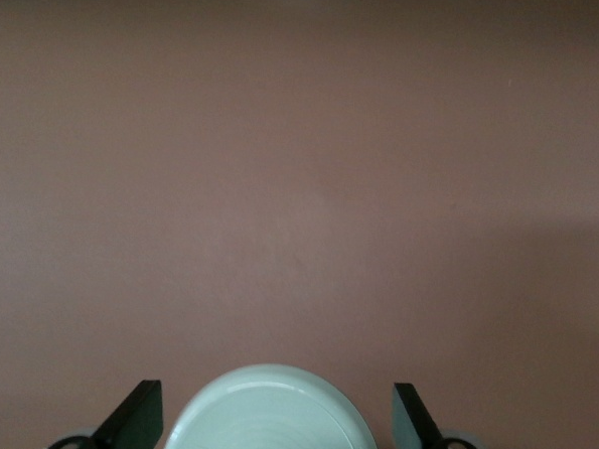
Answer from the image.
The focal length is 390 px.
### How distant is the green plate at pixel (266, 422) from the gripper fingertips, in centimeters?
14.5 cm

